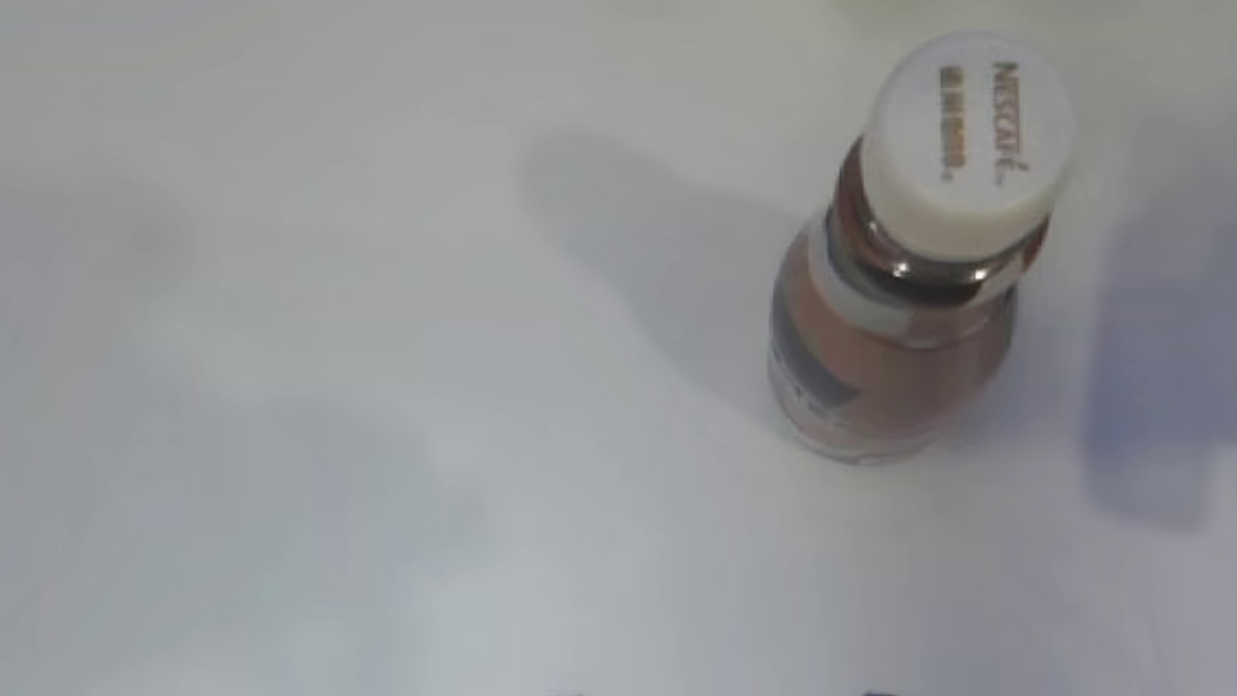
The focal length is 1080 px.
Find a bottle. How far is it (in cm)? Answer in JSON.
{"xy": [895, 284], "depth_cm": 19.4}
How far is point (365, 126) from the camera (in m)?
0.346
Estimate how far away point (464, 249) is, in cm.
34.0
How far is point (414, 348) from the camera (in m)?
0.336
